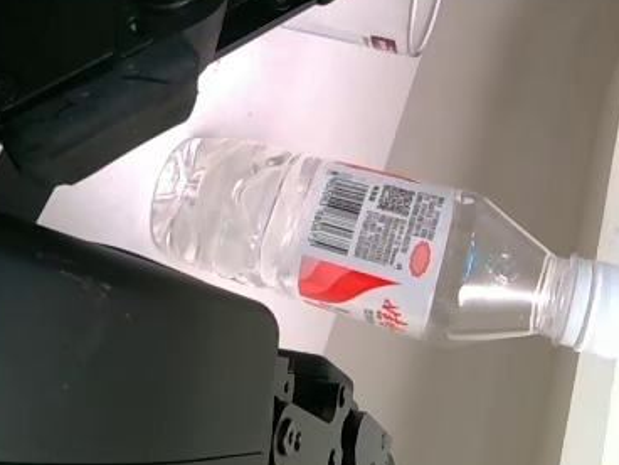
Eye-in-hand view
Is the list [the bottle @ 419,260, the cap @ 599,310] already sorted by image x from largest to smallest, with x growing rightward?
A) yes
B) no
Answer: B) no
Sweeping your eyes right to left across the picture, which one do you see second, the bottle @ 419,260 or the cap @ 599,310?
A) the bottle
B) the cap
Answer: A) the bottle
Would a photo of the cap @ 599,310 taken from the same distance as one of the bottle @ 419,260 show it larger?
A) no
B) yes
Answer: A) no
